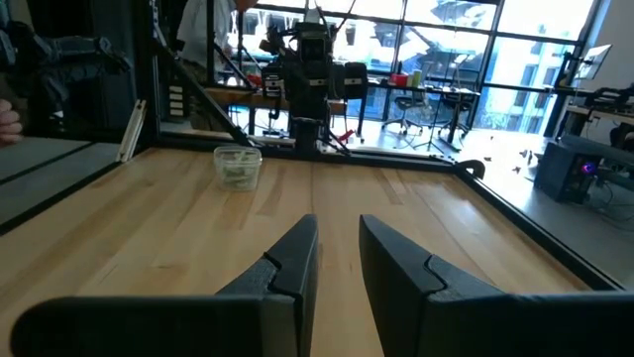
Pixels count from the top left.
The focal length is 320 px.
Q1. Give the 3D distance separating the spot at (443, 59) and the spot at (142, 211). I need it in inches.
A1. 183.5

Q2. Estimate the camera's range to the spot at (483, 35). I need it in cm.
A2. 422.7

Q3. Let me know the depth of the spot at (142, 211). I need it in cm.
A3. 46.6

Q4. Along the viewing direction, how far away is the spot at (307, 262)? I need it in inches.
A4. 2.8

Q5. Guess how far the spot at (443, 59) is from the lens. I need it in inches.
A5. 171.0

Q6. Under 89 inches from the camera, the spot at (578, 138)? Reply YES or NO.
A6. NO

